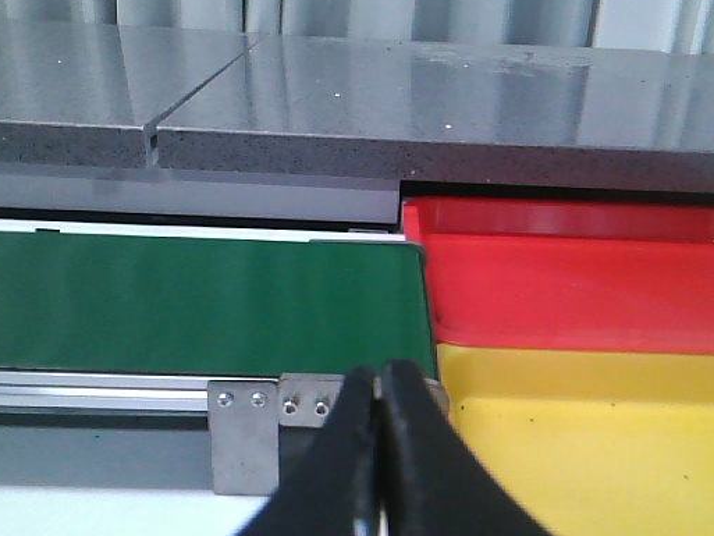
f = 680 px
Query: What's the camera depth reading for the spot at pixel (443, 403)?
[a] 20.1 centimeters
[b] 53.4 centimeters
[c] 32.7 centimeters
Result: [c] 32.7 centimeters
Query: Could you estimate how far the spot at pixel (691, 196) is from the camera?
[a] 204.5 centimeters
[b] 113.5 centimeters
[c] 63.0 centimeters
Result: [c] 63.0 centimeters
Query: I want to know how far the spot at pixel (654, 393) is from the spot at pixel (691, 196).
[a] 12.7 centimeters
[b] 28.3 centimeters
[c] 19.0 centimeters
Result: [b] 28.3 centimeters
